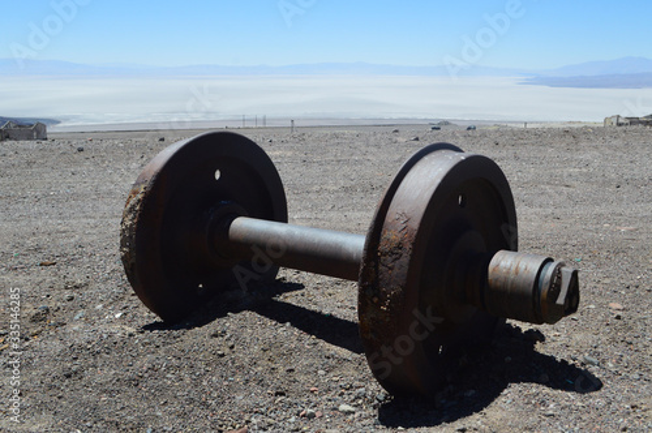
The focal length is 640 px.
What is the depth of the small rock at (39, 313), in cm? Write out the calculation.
Opposite edges: (47, 306), (33, 322)
Actual size ≈ 16.1 cm
Size in pixels = √((47 - 33)² + (322 - 306)²) = 21 px
Depth = focal length × actual size / size in pixels = 640 × 16.1 / 21 = 490.7 cm
